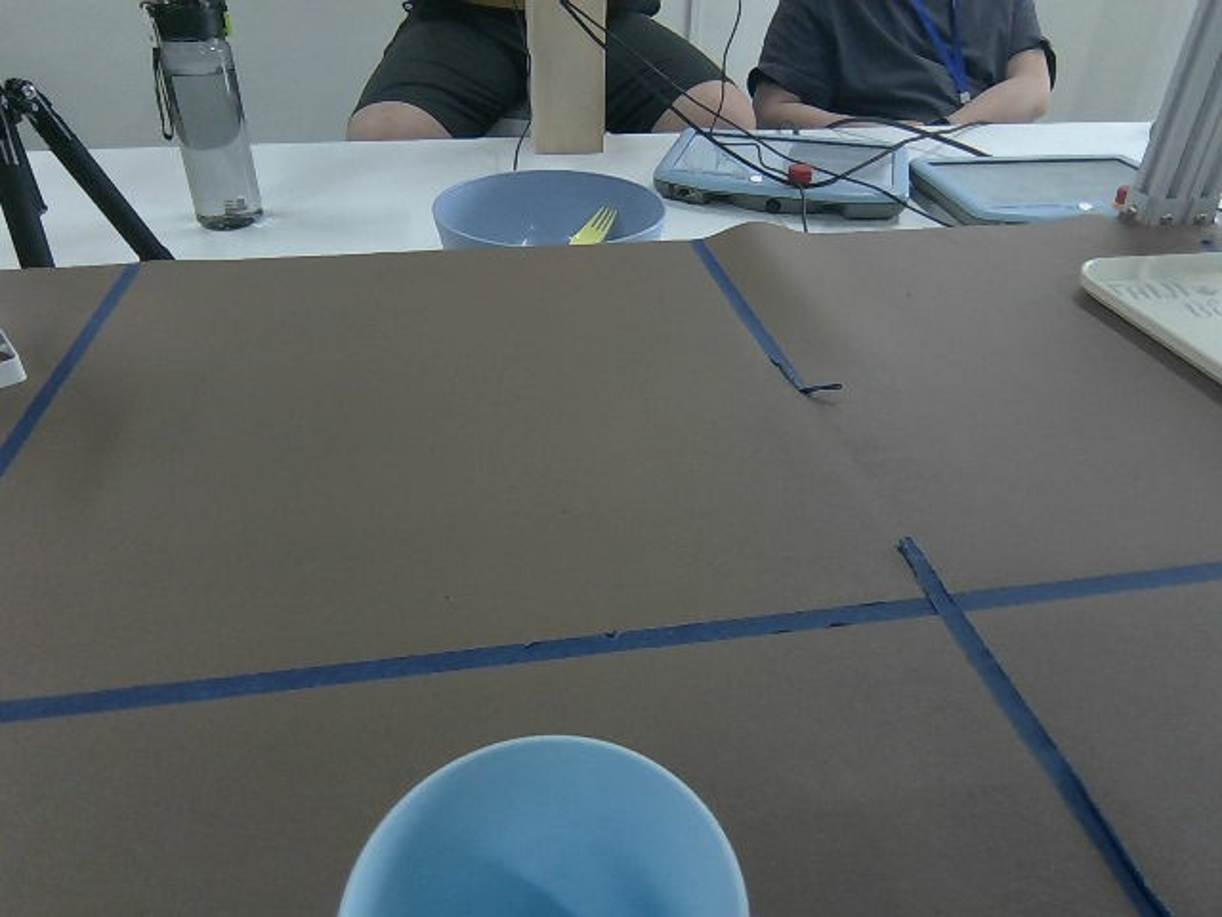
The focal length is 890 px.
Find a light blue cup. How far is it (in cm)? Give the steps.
Position in the image: (524, 797)
Opposite edges: (379, 826), (718, 826)
Size in the image = 718 - 379 = 339 px
Physical size: about 7.7 cm
Distance = focal length * physical size / size in the image = 890 * 7.7 / 339 = 20.2 cm
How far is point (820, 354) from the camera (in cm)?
53.0
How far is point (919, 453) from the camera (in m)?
0.448
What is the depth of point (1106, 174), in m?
1.067
